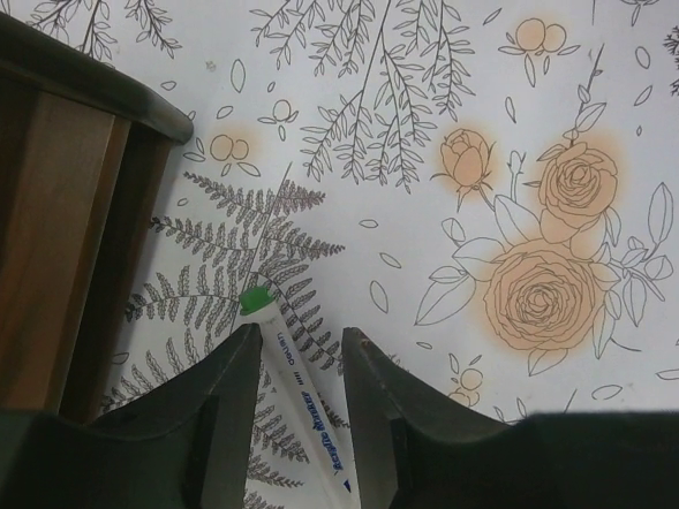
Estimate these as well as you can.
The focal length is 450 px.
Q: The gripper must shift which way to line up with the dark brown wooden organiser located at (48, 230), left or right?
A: Left.
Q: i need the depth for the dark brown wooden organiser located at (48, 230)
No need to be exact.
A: Approx. 12 cm.
